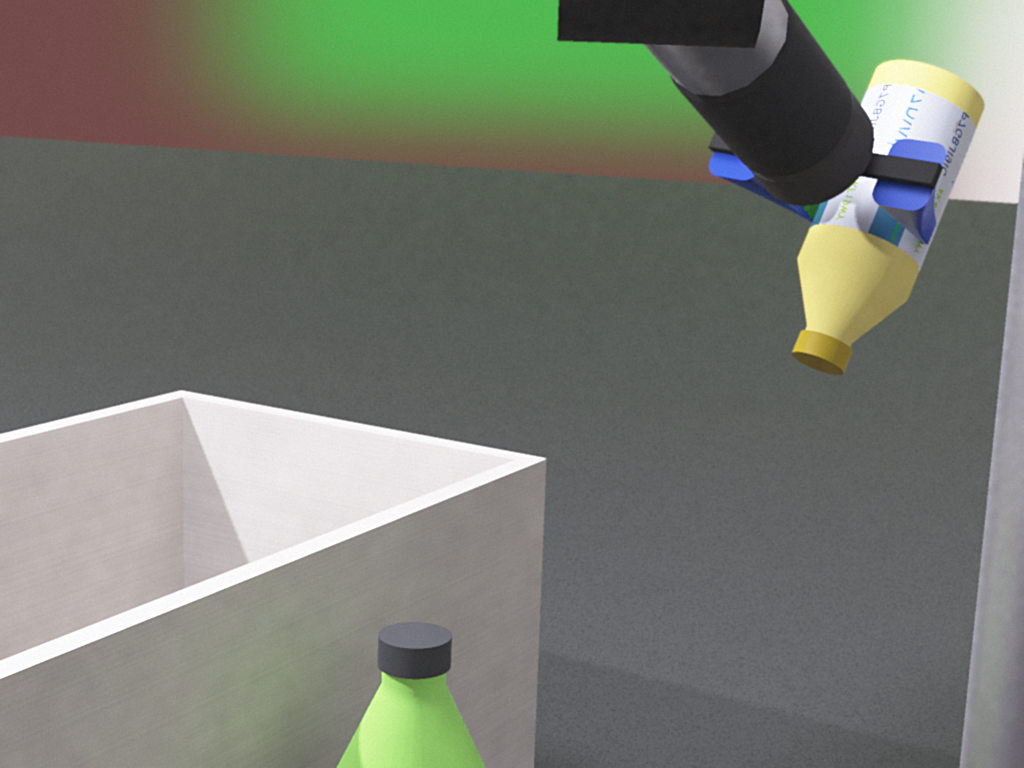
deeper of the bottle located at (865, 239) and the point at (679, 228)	The point at (679, 228).
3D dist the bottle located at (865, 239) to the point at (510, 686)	1.0 feet.
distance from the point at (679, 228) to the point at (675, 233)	0.3 feet.
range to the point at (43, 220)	11.8 feet.
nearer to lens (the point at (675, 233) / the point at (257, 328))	The point at (257, 328).
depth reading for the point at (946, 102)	2.9 feet.
